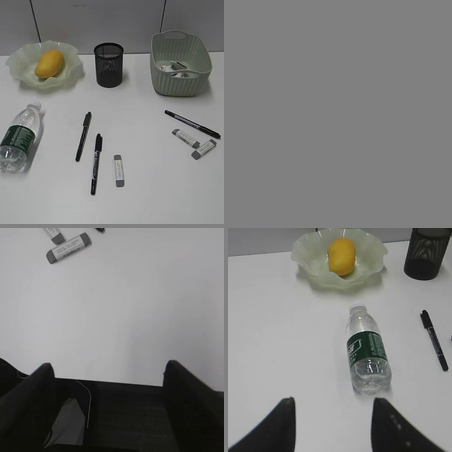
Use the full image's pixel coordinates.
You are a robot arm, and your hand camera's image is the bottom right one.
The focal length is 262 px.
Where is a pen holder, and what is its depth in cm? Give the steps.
Location: (426, 251)
Endpoints: (408, 248), (443, 256)
Apparent span = √((443 - 408)² + (256 - 248)²) = 36 px
Actual span ≈ 7.6 cm
Depth = focal length · actual span / apparent span = 262 · 7.6 / 36 = 55.3 cm
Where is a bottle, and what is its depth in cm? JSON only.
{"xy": [367, 356], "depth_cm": 38.2}
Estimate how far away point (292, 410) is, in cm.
10.8
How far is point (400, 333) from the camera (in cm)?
49.0
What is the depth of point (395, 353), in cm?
45.8
